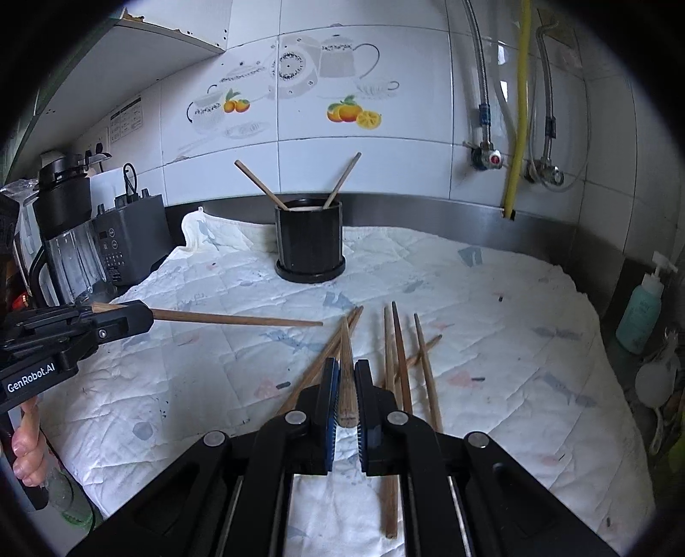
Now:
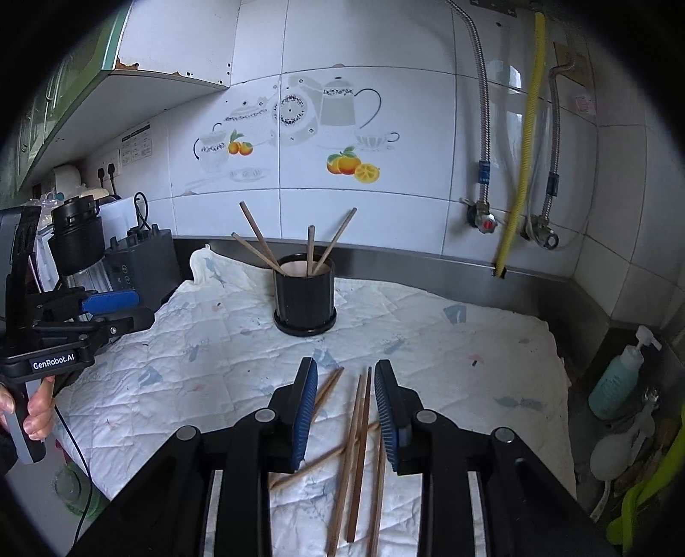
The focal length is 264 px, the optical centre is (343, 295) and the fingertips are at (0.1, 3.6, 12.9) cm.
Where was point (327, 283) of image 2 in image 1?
[336, 224]
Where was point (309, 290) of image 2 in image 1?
[317, 231]
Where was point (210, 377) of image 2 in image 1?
[206, 328]
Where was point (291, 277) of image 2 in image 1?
[299, 212]
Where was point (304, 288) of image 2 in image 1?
[311, 229]
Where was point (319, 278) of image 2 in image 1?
[330, 213]
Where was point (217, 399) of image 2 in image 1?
[215, 350]
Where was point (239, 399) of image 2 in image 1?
[241, 348]
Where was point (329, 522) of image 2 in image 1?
[380, 487]
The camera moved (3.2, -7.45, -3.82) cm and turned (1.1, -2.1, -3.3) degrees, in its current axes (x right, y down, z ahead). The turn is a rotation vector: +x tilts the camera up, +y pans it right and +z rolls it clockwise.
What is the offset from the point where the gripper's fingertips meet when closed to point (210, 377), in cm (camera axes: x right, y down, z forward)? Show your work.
Match in image 1: (206, 328)
Lens distortion: too large to triangulate
Depth ≈ 30.3 cm
Right of the camera ≈ -17.5 cm
Down from the camera ≈ 10.7 cm
From the fingertips = (right, down, depth) − fingertips = (-17.5, 10.7, 30.3) − (0.1, 3.6, 12.9) = (-17.6, 7.1, 17.4) cm
Would closing now pinch that exact spot? no
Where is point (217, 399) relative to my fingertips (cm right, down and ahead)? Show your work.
Match in image 1: (215, 350)
Lens distortion: too large to triangulate
Depth ≈ 27.4 cm
Right of the camera ≈ -15.2 cm
Down from the camera ≈ 12.6 cm
From the fingertips = (right, down, depth) − fingertips = (-15.2, 12.6, 27.4) − (0.1, 3.6, 12.9) = (-15.3, 9.0, 14.5) cm
Would closing now pinch that exact spot? no
